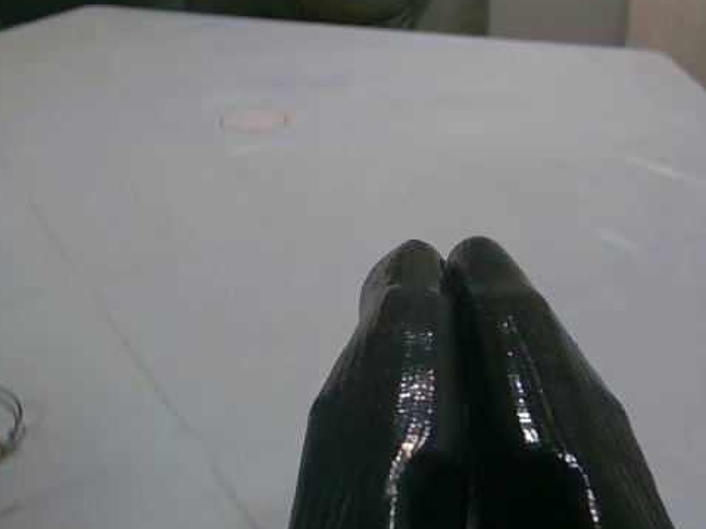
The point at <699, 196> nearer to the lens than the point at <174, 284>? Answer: no
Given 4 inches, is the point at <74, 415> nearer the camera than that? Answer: no
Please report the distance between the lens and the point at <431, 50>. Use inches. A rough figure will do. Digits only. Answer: 29
